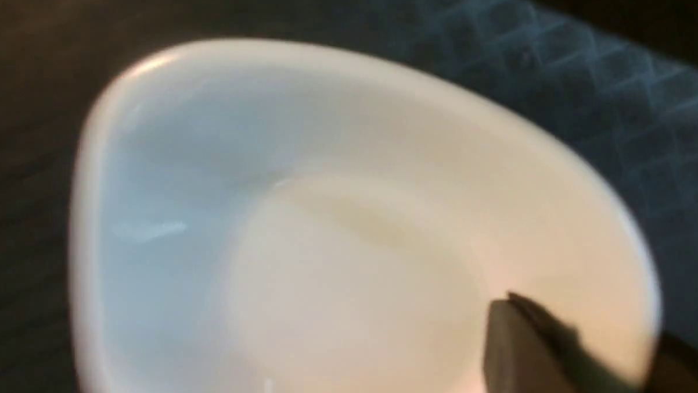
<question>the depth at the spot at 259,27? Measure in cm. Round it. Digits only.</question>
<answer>14</answer>
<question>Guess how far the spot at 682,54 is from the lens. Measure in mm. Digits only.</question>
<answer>128</answer>
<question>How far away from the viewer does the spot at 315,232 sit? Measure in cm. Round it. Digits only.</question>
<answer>14</answer>
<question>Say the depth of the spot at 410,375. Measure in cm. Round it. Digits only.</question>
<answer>14</answer>
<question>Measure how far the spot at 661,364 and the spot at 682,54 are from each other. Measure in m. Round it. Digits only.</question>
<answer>0.08</answer>
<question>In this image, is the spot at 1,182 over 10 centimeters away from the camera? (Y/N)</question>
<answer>Y</answer>
